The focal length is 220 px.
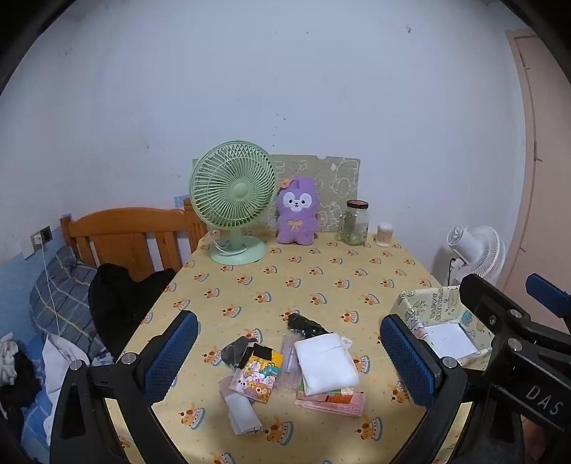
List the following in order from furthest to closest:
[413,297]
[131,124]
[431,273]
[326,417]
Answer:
[431,273] > [131,124] > [413,297] > [326,417]

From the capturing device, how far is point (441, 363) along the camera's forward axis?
6.1 centimetres

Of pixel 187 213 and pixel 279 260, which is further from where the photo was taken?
pixel 187 213

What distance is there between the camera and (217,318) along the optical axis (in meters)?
0.40

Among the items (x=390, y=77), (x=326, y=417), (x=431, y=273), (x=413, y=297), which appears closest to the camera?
(x=326, y=417)

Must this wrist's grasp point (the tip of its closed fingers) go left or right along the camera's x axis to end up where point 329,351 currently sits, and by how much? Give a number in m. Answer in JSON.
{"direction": "right", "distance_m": 0.056}

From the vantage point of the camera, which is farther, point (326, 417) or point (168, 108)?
point (168, 108)

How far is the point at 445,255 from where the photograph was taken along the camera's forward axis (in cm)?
85.6

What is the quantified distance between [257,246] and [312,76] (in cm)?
60.4

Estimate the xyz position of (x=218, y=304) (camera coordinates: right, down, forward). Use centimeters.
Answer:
(-14.4, 11.5, 43.5)

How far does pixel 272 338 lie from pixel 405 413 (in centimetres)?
25.4

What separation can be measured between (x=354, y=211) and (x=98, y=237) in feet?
3.76

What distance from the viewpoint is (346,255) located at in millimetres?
643

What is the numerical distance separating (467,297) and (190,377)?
1.148 feet

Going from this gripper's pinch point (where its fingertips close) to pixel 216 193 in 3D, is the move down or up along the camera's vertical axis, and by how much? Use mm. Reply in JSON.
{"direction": "up", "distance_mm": 159}

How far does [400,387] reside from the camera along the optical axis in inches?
9.83

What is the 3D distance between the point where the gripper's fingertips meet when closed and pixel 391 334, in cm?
6.3

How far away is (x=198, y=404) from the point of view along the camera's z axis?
23.0 centimetres

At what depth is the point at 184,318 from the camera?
3.81 inches

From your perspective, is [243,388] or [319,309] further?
[319,309]

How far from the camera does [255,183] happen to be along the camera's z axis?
19.29 inches

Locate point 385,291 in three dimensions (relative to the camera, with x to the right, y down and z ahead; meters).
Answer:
(0.229, 0.099, 0.476)

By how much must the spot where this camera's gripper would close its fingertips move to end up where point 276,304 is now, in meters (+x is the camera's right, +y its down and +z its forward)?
(-0.024, 0.078, 0.314)

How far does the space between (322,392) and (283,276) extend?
1.104 ft

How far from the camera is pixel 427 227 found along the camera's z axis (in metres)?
0.80

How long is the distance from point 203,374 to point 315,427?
7.12 inches

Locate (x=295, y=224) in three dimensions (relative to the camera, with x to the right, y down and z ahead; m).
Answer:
(0.024, -0.077, 0.682)
